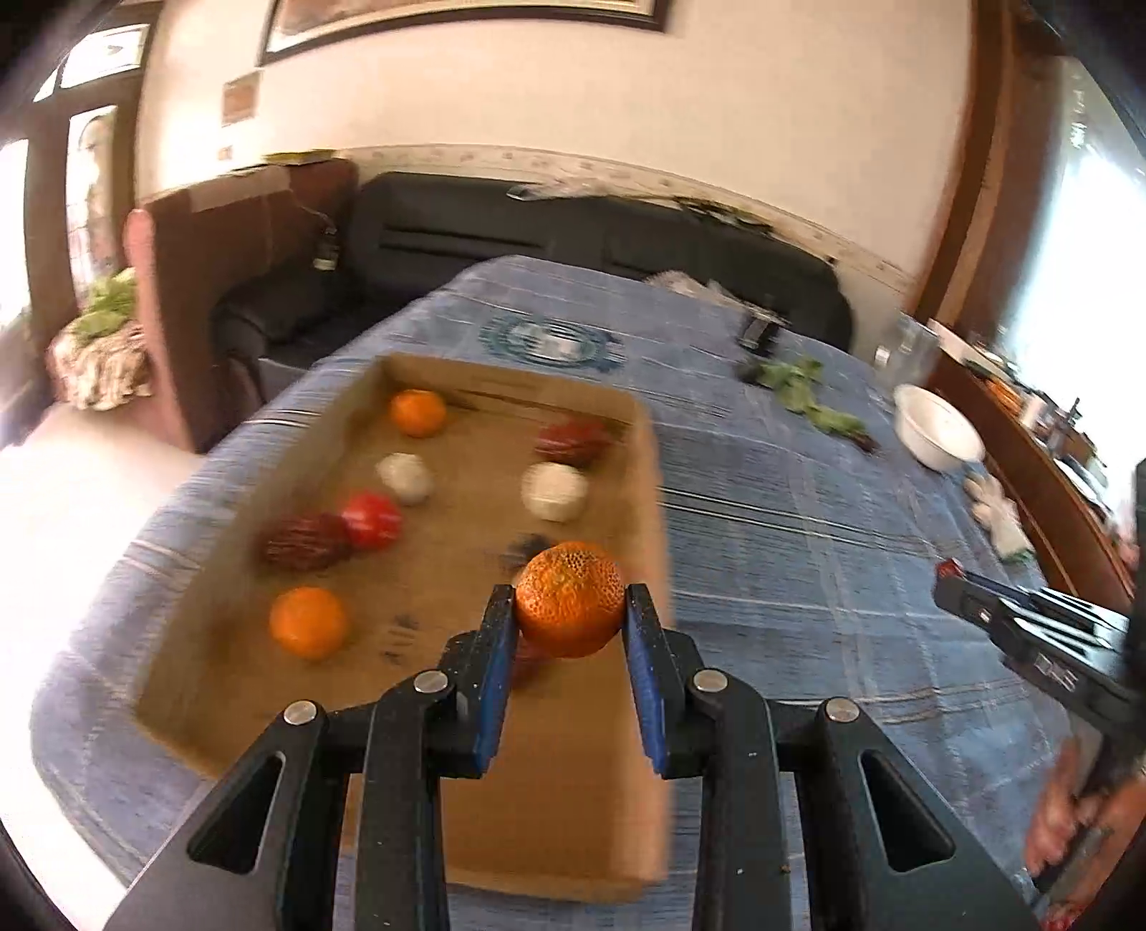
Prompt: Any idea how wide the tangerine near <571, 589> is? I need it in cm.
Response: 2.8 centimeters.

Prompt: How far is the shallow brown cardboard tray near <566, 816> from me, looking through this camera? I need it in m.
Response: 0.137 meters.

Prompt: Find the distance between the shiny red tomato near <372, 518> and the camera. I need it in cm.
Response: 20.2 centimeters.

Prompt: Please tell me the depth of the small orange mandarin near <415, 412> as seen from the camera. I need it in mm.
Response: 279 millimeters.

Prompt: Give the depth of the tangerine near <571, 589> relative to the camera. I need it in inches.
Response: 4.2 inches.

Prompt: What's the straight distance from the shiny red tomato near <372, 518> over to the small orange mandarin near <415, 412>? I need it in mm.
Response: 101 millimeters.

